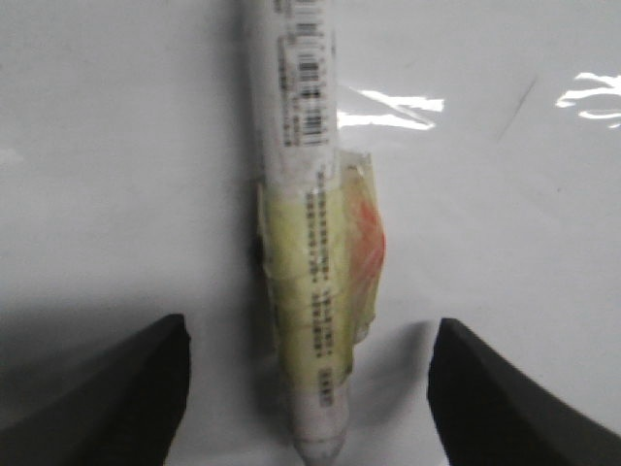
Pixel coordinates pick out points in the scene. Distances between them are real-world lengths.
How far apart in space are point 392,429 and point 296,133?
95 mm

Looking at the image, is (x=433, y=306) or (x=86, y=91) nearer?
(x=86, y=91)

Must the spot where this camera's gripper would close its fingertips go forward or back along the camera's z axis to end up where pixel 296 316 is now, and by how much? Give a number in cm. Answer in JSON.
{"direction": "back", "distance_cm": 2.5}

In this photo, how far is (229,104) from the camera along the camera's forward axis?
0.105 m

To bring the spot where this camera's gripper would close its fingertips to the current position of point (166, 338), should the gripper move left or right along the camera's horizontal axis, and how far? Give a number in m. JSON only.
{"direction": "left", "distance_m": 0.029}

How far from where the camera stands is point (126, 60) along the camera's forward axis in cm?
10.0

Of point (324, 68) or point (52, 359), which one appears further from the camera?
point (52, 359)

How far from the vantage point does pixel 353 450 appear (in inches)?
5.37

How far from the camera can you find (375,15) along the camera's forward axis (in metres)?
0.103

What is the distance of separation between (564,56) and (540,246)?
47mm

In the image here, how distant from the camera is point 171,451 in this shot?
129 mm

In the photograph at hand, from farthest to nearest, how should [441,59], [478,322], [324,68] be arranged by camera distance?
[478,322]
[441,59]
[324,68]

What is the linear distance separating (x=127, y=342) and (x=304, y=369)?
0.158ft

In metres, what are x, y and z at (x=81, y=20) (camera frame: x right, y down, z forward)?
(-0.046, -0.039, 0.097)

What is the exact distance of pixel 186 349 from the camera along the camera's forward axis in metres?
0.109

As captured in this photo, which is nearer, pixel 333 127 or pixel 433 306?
pixel 333 127

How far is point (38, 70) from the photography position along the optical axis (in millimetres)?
99

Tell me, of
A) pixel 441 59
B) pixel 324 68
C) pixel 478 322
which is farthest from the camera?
pixel 478 322

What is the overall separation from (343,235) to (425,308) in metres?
0.046

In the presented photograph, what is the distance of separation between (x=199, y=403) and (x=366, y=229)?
0.067 metres

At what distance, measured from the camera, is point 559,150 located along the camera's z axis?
0.118 metres

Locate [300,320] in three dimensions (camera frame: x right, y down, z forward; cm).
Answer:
(-0.2, 2.0, 9.2)

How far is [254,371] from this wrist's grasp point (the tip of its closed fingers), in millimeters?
19

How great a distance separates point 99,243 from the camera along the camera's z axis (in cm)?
11.0

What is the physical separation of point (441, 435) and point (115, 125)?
98 millimetres

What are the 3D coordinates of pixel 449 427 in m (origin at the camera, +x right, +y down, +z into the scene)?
(0.029, 0.045, 0.101)

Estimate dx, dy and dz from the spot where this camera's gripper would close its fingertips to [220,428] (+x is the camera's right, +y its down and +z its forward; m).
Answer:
(-0.024, 0.024, 0.012)
